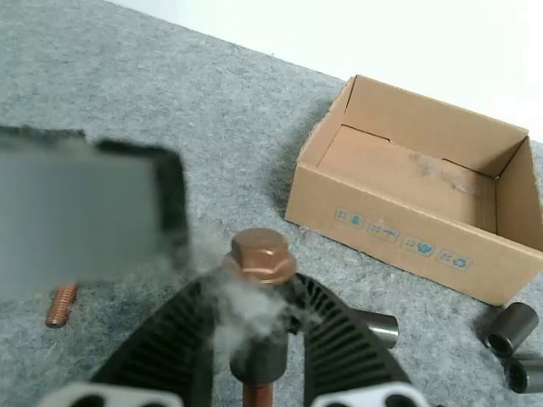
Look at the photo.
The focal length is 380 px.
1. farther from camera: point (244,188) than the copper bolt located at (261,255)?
Yes.
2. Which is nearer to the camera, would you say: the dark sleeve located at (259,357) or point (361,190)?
The dark sleeve located at (259,357).
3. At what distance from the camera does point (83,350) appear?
186 mm.
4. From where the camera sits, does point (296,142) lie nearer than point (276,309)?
No.
